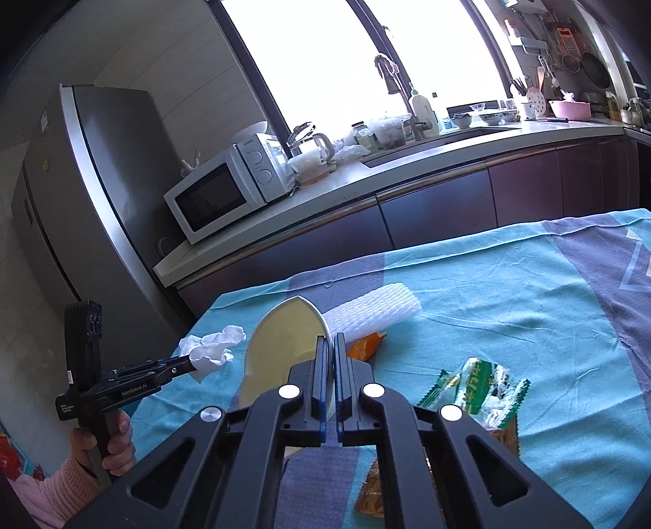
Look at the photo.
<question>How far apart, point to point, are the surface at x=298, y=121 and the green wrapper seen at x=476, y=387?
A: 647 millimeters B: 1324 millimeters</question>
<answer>B: 1324 millimeters</answer>
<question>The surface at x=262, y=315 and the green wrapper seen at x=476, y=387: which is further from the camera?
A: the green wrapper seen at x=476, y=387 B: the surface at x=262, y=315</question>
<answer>B: the surface at x=262, y=315</answer>
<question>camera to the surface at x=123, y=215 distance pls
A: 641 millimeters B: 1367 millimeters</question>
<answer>A: 641 millimeters</answer>
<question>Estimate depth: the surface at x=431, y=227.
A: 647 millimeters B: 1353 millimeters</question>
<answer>A: 647 millimeters</answer>
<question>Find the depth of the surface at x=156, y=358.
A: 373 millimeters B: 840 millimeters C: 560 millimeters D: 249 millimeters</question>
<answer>B: 840 millimeters</answer>
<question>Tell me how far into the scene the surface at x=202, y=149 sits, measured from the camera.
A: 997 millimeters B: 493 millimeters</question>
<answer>A: 997 millimeters</answer>
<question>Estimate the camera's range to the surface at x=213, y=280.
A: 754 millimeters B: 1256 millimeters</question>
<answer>A: 754 millimeters</answer>
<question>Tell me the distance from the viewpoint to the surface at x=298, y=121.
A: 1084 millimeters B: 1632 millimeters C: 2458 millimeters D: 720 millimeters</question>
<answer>A: 1084 millimeters</answer>
